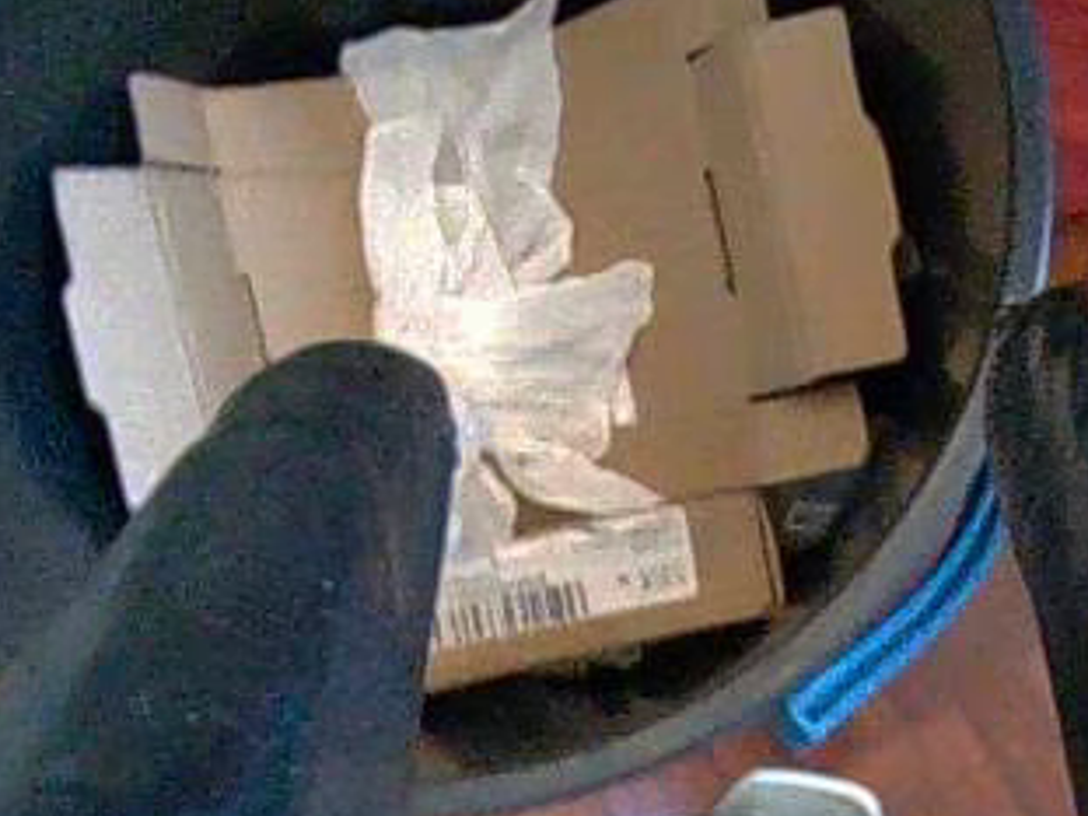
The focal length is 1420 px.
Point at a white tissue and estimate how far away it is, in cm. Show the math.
Pixel: (470, 236)
Edge pixels: (431, 33), (576, 509)
Span in the image = sqrt((576 - 431)^2 + (509 - 33)^2) = 498 px
Real span: about 15.6 cm
Depth = focal length * real span / span in the image = 1420 * 15.6 / 498 = 44.5 cm
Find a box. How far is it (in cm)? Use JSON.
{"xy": [718, 141], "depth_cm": 39.9}
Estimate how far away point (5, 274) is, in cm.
39.7
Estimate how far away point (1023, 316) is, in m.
0.097
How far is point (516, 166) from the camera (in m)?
0.441
